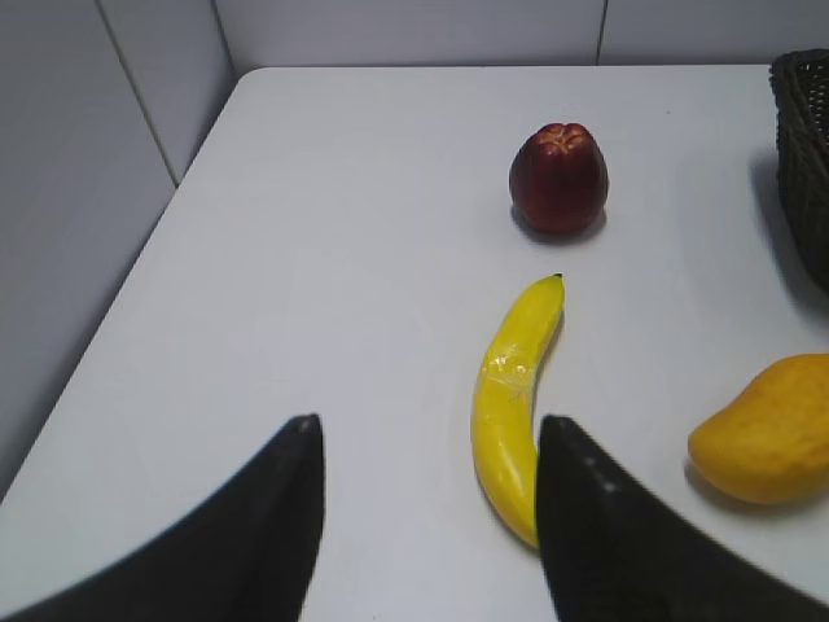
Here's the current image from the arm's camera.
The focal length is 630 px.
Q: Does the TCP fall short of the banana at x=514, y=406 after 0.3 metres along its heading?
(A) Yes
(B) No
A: (B) No
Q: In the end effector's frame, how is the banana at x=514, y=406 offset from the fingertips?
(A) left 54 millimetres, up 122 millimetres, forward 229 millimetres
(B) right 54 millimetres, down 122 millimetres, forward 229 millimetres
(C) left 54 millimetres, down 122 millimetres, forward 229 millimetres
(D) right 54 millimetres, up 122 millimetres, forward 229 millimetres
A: (B) right 54 millimetres, down 122 millimetres, forward 229 millimetres
